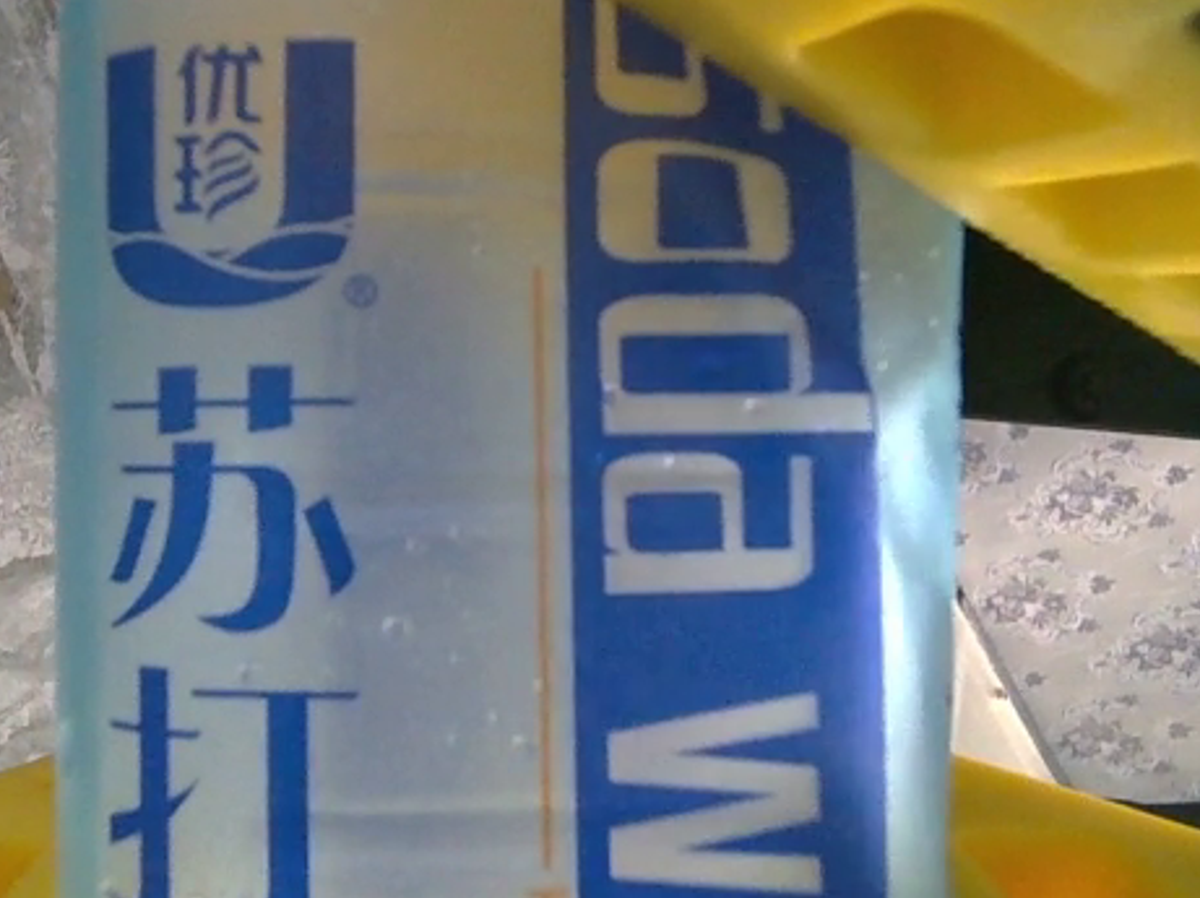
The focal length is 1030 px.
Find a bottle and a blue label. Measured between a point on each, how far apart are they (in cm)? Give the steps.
Bottle: at (508, 391), depth ≈ 5.5 cm
Blue label: at (722, 488), depth ≈ 5.6 cm
Offset in the image plane ≈ 1.3 cm
Depth offset = 5.6 - 5.5 = 0.1 cm
Total distance = √(offset in the image plane² + depth offset²) = √(1.3² + 0.1²) = 1.3 cm
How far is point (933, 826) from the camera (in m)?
0.06
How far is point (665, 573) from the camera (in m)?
0.06
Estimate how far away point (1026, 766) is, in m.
0.65
